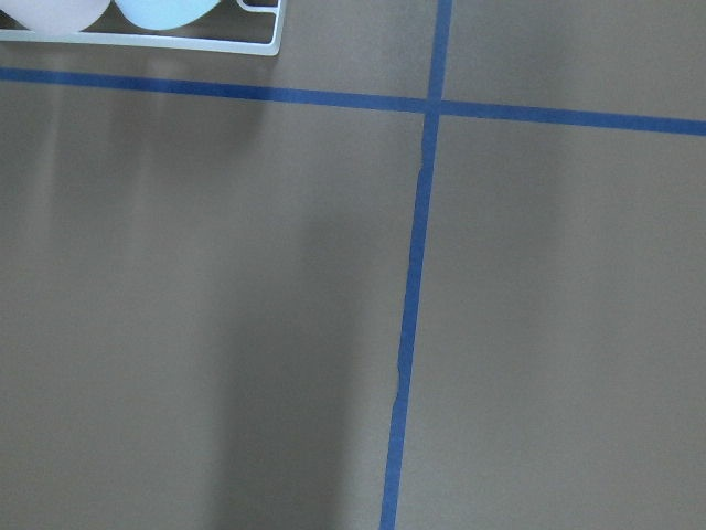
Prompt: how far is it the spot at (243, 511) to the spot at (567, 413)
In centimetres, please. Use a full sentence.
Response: Measured point to point, the spot at (243, 511) and the spot at (567, 413) are 22.6 cm apart.

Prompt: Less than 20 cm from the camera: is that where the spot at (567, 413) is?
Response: Nope

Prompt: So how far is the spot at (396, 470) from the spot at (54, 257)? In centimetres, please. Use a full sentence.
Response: From the spot at (396, 470) to the spot at (54, 257) it is 28.5 cm.

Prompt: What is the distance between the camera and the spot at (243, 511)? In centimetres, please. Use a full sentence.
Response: The camera is separated from the spot at (243, 511) by 34.7 cm.

